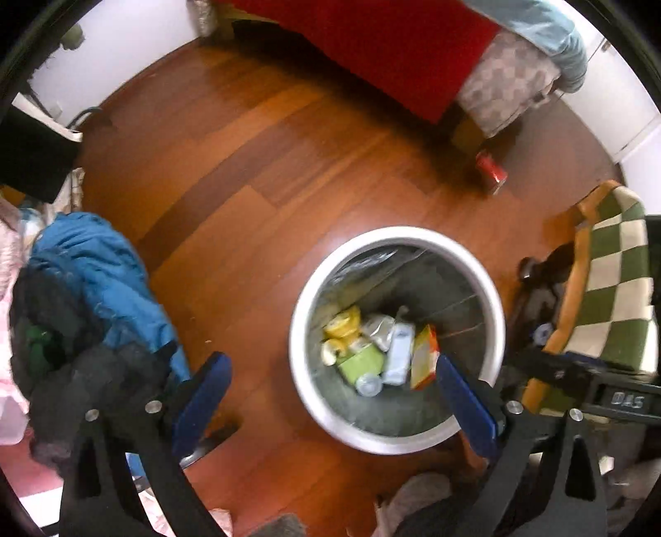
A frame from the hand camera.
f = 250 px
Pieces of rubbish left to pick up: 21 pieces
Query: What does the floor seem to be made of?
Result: Reddish-brown wood planks
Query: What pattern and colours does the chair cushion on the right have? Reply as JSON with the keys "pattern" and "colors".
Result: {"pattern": "checkered", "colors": ["green", "cream"]}
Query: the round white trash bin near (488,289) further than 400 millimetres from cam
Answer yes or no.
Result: No.
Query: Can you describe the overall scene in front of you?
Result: I'm looking down at a room where a round bin with some rubbish in it stands on the floor. A bed with a red cover is at the top, a chair is on the right, and clothes or fabric are piled on the left. My gripper's two blue-padded fingers reach in from the bottom.
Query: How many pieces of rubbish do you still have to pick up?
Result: 21 pieces
